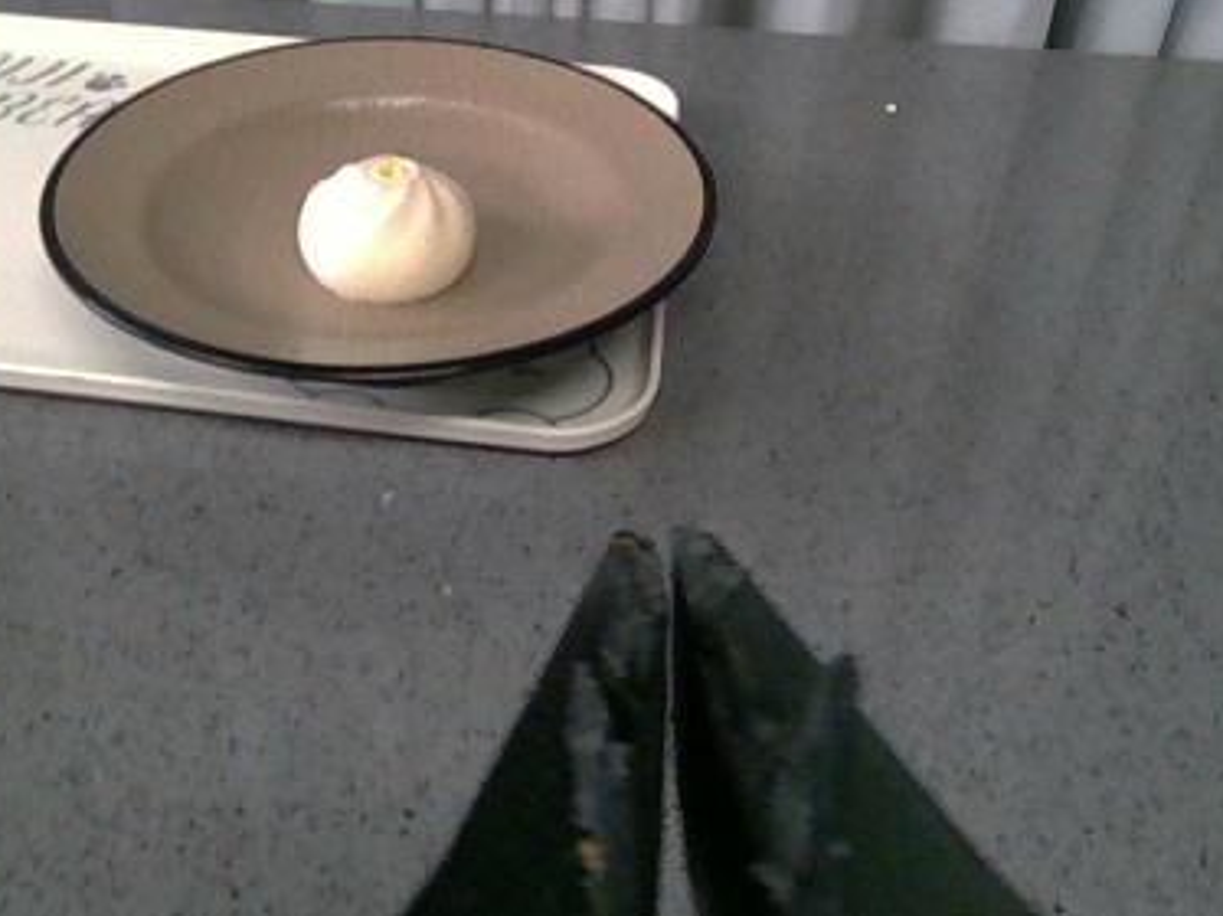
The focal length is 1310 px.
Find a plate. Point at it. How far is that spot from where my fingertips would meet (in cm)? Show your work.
Where the fingertips would meet: at (633, 567), depth ≈ 10.0 cm
Plate: at (178, 194), depth ≈ 46.3 cm
Ahead = object depth - fingertip depth = 46.3 - 10.0 = 36.3 cm
Right of the fingertips ≈ -13.3 cm
Down from the fingertips ≈ -5.1 cm
Distance = √(ahead² + right² + down²) = √(36.3² + (-13.3)² + (-5.1)²) = 39.0 cm
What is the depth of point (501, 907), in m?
0.062
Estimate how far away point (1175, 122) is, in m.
0.617
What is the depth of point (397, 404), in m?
0.415
